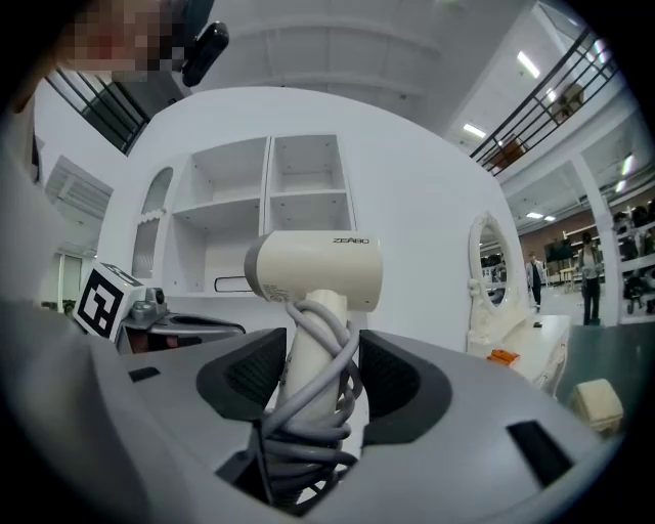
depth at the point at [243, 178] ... 71.8 cm
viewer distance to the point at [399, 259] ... 70.4 cm
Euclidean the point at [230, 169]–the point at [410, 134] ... 125.8 cm
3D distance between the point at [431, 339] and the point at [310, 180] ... 103.7 cm
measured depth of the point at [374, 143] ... 83.4 cm
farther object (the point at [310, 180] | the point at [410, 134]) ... the point at [410, 134]
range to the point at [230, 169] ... 65.6 cm
